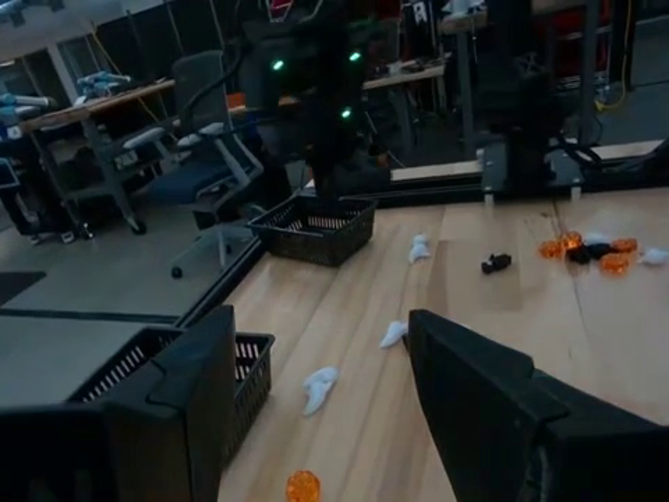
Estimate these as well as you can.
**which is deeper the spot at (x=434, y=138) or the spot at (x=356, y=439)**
the spot at (x=434, y=138)

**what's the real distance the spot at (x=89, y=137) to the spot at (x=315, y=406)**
3.559 m

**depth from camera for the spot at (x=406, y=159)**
3.149 m

